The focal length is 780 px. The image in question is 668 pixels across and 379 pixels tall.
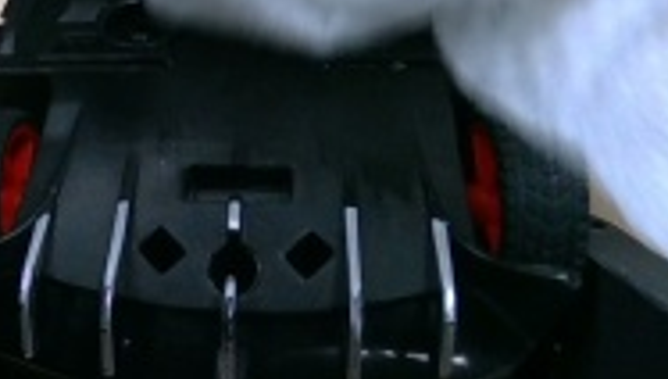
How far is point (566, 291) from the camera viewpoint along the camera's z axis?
0.075 meters

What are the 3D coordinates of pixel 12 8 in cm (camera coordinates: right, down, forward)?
(-3.6, -2.1, 8.3)

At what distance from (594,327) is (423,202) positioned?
0.022m

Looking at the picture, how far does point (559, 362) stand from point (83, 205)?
51mm

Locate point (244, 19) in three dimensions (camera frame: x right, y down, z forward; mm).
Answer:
(-9, -17, 78)

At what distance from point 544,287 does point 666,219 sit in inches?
1.10

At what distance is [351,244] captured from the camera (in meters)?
0.069

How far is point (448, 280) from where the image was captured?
0.070m

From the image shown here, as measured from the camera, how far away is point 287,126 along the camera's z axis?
0.075 m

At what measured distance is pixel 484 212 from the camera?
0.256ft

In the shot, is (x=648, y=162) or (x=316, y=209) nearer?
(x=316, y=209)

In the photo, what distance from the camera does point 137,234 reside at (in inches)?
2.69

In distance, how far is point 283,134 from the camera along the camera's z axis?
75mm

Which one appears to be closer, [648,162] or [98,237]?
[98,237]

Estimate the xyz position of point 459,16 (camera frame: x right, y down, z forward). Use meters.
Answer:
(0.011, -0.017, 0.079)

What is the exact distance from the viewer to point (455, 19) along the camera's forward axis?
79mm

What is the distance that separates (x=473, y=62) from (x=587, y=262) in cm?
2.2

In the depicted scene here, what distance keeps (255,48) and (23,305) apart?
35 mm

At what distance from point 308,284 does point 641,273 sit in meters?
0.032

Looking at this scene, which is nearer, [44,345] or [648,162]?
[44,345]

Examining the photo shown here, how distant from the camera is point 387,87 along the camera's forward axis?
0.259ft
